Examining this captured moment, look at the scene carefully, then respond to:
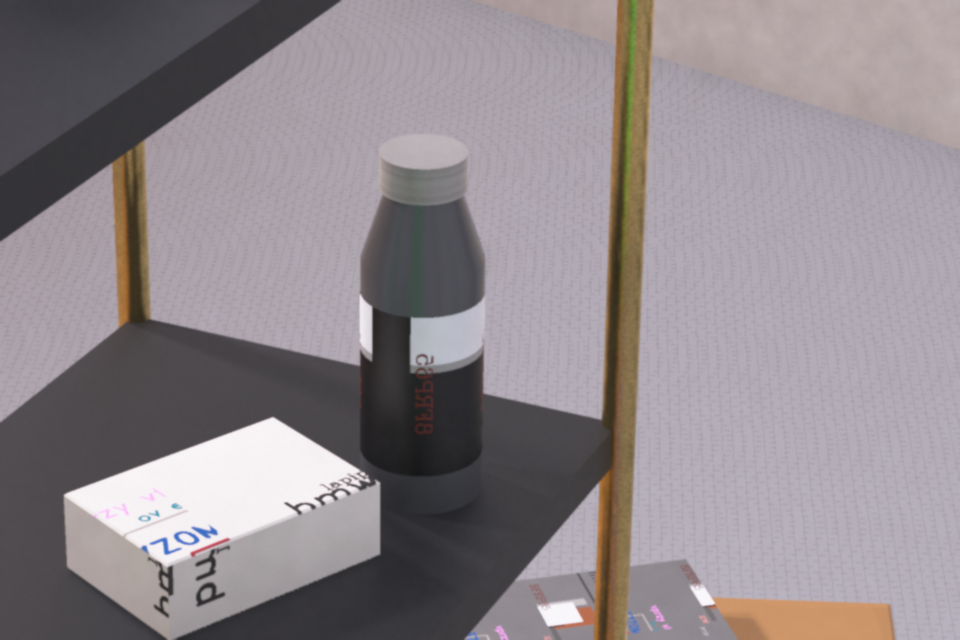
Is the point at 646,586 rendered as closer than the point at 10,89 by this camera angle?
No

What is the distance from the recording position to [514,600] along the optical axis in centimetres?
148.9

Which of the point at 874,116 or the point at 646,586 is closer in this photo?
the point at 646,586

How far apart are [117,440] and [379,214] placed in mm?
147

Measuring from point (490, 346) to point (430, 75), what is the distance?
77.9 cm

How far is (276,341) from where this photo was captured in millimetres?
3363

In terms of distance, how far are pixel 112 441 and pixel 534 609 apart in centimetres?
40.0

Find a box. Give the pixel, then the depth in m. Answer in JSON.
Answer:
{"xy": [222, 527], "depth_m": 1.014}

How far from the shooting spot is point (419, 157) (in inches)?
40.95

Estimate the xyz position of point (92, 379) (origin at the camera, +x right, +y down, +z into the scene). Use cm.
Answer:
(-14.5, 2.2, 116.9)

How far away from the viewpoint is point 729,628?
146.9cm

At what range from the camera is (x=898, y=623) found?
2870mm

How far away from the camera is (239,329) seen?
3.388 metres

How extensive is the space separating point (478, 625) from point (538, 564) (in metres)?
1.490

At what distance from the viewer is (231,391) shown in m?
1.162

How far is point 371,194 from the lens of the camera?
3714 millimetres

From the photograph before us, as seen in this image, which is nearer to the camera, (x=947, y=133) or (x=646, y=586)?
(x=646, y=586)

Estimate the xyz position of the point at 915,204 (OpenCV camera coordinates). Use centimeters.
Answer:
(51.6, -13.7, 371.3)
